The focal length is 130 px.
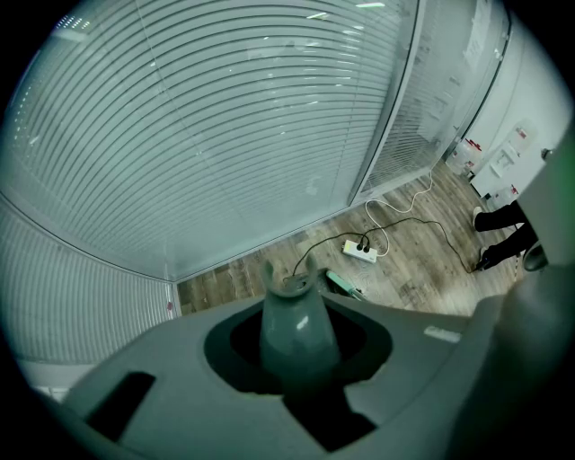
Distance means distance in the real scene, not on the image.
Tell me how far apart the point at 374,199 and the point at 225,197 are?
3.398ft

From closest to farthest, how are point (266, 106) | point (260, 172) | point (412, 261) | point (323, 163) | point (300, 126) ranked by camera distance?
point (266, 106) → point (300, 126) → point (260, 172) → point (323, 163) → point (412, 261)

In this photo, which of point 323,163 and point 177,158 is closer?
point 177,158

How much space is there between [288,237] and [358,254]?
0.43m

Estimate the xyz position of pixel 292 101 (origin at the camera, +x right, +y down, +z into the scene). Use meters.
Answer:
(0.005, -0.321, 0.273)

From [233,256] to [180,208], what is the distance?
0.47m

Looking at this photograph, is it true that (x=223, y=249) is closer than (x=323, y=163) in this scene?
No

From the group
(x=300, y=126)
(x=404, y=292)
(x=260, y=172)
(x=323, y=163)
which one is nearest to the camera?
(x=300, y=126)

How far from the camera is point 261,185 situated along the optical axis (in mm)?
477

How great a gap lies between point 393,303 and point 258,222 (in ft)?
2.92

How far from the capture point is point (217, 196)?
42.4 centimetres

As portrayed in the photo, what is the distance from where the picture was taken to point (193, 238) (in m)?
0.53

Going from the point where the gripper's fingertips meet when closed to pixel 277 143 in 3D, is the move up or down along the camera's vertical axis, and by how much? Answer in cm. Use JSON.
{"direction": "up", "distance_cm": 30.3}

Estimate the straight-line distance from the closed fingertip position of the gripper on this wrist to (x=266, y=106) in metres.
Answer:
0.38

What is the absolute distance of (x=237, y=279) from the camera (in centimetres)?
74.8

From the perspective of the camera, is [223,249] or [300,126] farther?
[223,249]

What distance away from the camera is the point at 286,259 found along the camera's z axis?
31.24 inches

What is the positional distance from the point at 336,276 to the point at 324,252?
0.17 meters

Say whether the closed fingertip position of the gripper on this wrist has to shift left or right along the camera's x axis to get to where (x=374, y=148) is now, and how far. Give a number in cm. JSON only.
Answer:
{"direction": "right", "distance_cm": 37.2}

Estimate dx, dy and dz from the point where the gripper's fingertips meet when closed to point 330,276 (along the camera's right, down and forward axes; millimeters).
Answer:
(197, 197, 551)

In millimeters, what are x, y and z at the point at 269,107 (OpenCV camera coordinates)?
(-50, -295, 266)

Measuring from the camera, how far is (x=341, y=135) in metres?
0.42

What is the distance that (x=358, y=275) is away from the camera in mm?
717

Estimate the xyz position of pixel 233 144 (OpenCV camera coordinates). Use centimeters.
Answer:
(-15.0, -21.9, 30.8)

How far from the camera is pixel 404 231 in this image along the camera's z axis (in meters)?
0.82

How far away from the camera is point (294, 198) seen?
618mm

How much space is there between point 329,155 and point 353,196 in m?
0.41
